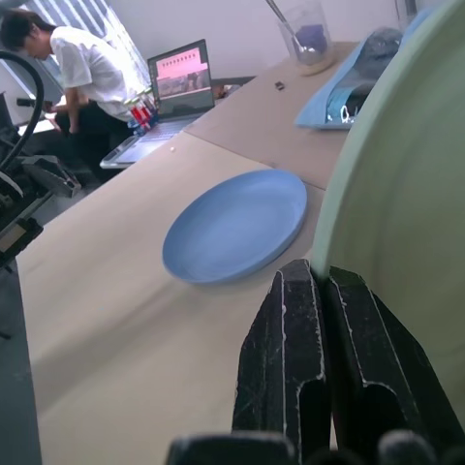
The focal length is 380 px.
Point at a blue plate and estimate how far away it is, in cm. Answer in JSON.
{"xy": [236, 224], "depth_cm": 47.5}
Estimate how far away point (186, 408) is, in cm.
31.6
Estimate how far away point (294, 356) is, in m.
0.061
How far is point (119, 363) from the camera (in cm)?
38.3
